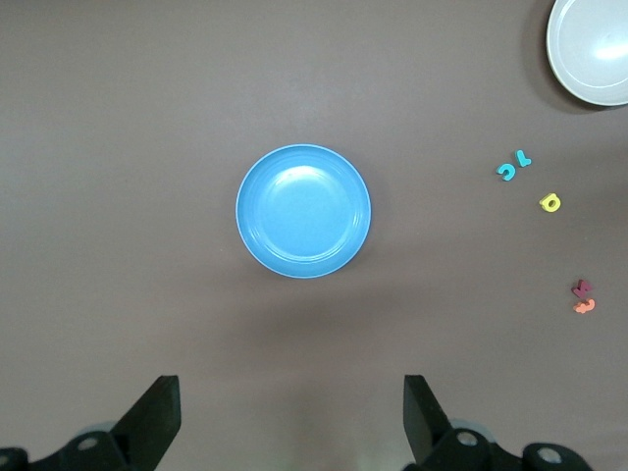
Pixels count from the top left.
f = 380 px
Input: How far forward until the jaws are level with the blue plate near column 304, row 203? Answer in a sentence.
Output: The remaining forward travel before the fingers are even with the blue plate is 416 millimeters.
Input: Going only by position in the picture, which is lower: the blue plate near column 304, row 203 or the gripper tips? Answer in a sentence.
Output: In the picture, the gripper tips appear lower than the blue plate near column 304, row 203.
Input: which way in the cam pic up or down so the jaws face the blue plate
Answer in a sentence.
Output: As shown by the wrist cam, the gripper reaches the blue plate in aim by moving up.
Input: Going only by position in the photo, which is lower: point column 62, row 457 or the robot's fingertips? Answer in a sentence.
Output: In the photo, point column 62, row 457 appears lower than the robot's fingertips.
